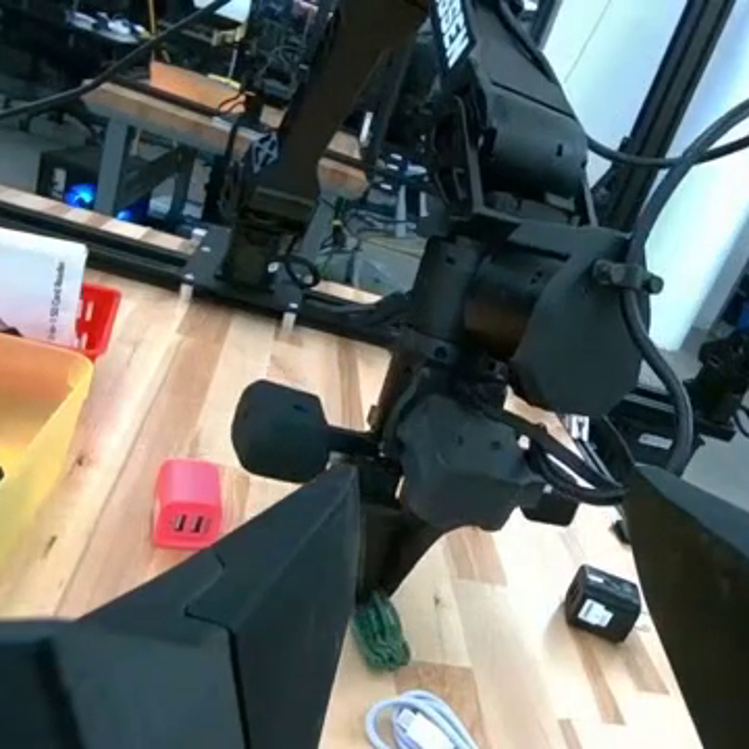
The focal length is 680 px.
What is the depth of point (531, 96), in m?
0.338
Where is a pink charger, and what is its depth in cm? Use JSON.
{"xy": [188, 502], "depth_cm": 36.5}
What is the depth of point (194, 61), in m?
2.512
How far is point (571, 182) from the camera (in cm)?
33.1
